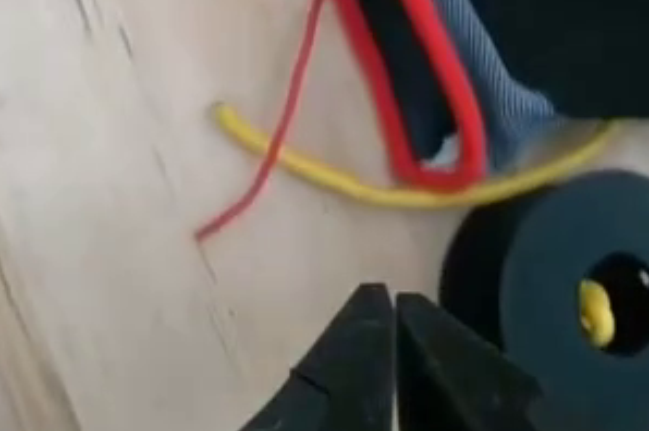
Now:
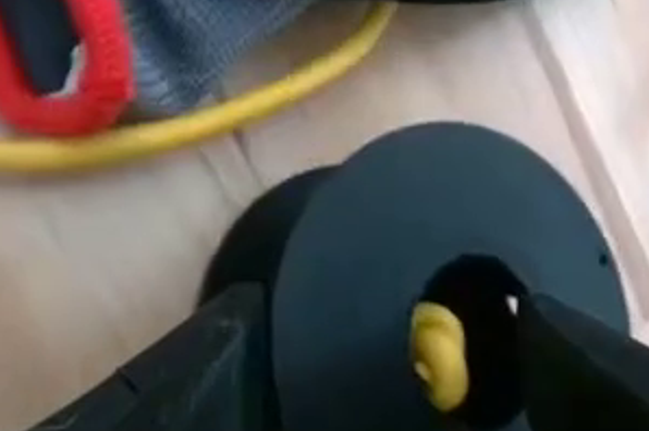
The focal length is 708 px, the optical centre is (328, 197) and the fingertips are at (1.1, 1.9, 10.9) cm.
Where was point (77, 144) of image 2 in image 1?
[442, 195]
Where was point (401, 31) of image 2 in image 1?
[631, 131]
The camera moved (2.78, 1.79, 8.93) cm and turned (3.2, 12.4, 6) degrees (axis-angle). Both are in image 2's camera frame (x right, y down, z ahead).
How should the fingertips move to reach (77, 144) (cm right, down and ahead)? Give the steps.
Match in image 1: (442, 195)
Lens distortion: small
With the camera's turn undone = (442, 195) rotated by (-3.2, -12.4, -6) degrees = (289, 231)
Parallax in x = 289 - 77 = 212 px
Pixels from centre = 289 - 328 = -39 px
Depth = (focal length × move right - pixels from centre × move ahead) / parallax = (708 × 2.78 - (-39) × 8.93) / 212 = (1968.24 - (-348.27)) / 212 = 2316.51 / 212 = 10.9 cm
Right of the camera = (x - centre x) × depth / focal length = (77 - 328) × 10.9 / 708 = -3.9 cm
Down from the camera = (y - centre y) × depth / focal length = (144 - 197) × 10.9 / 708 = -0.8 cm
Offset = (right, down, depth) - fingertips = (-3.9, -0.8, 10.9) - (1.1, 1.9, 10.9) = (-5.0, -2.7, 0.0) cm
Between the fingers? no
